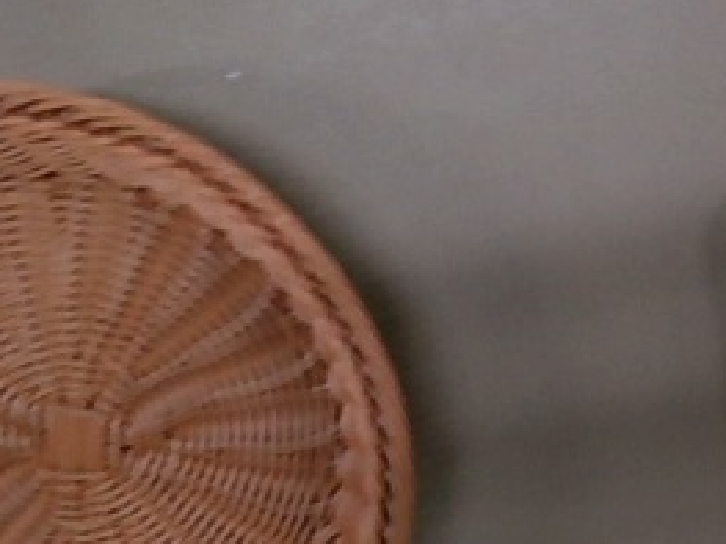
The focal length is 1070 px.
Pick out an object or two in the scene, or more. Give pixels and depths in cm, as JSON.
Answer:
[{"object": "reddish-brown wicker basket", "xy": [37, 448], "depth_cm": 48.8}]

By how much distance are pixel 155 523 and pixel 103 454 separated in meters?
0.037

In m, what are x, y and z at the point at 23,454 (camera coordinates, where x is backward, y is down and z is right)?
(-0.490, 0.080, -0.145)

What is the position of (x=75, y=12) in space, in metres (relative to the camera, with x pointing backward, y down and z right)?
(-0.461, -0.100, -0.110)

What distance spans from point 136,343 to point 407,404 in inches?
4.52

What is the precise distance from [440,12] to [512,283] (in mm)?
111

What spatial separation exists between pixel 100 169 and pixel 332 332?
0.113 metres

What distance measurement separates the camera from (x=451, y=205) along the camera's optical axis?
446 mm

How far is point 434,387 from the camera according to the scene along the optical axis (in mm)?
461

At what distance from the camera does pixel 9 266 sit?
1.553ft

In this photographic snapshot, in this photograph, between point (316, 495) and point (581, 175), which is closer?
point (581, 175)

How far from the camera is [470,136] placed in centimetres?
44.0

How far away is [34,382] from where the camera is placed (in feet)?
1.582

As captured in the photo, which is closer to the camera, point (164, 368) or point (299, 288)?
point (299, 288)

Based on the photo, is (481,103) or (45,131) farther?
(481,103)

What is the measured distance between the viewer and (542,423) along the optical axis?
45.6cm

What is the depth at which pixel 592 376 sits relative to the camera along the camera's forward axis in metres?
0.448

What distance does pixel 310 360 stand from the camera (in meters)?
0.453
